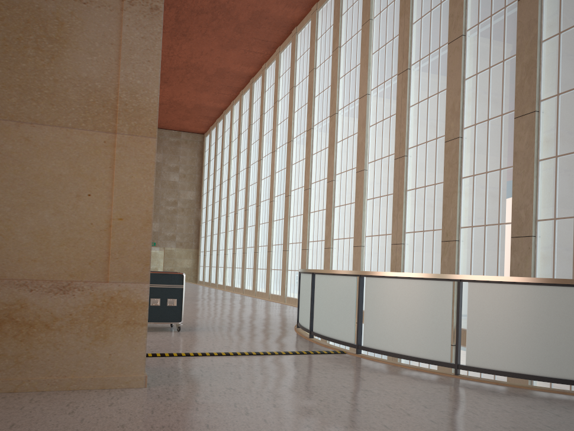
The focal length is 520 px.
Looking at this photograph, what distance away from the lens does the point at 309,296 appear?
13.5m

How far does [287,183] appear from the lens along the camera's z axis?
33815 millimetres

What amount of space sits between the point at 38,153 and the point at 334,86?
22.7 m

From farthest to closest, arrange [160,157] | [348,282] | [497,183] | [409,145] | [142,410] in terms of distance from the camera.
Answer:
1. [160,157]
2. [409,145]
3. [497,183]
4. [348,282]
5. [142,410]

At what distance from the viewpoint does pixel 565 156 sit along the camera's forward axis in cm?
1392

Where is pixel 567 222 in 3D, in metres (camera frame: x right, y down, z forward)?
(7.30, 0.20, 13.64)

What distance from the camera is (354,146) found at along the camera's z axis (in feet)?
84.2

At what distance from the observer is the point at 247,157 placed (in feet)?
144

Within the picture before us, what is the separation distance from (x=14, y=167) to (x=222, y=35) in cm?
3160

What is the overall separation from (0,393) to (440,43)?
18217 mm

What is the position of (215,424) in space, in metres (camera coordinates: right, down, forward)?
(-0.79, 2.29, 5.62)

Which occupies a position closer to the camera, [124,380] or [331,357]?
[124,380]

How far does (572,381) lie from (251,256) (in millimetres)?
33795

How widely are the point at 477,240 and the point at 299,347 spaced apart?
8.09 metres

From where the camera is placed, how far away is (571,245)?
13.4 meters

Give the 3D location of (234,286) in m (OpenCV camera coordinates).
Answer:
(-4.59, 6.14, 45.10)

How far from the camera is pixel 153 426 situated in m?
5.44

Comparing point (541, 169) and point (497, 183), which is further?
point (497, 183)

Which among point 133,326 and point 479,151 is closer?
point 133,326

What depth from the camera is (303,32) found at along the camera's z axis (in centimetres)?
3366

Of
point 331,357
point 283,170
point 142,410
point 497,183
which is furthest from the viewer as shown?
point 283,170

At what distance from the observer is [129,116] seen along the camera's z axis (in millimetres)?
7460

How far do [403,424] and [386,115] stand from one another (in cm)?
1854
